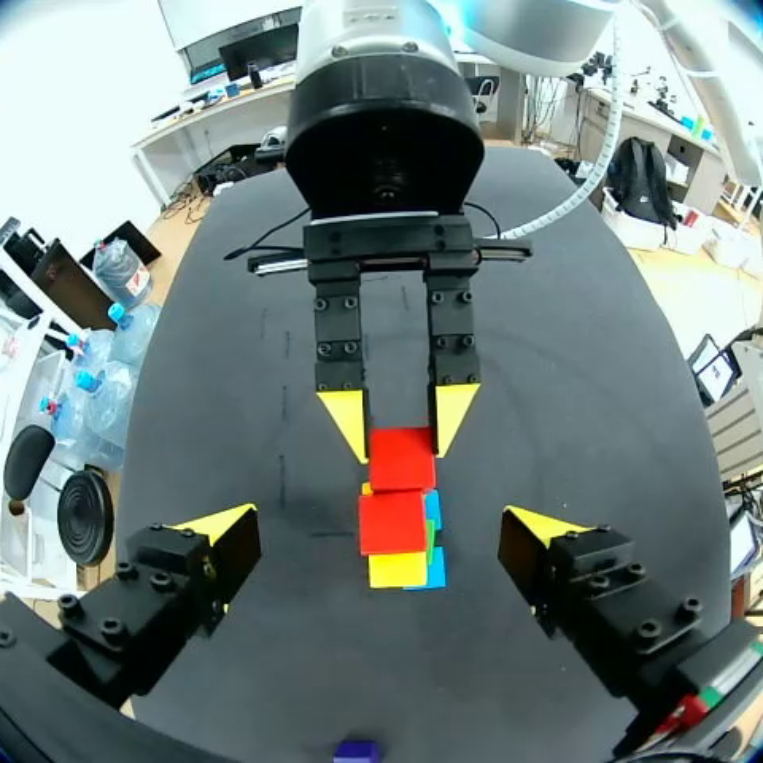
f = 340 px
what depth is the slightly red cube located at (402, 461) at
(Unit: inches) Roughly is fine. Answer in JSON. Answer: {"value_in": 6}
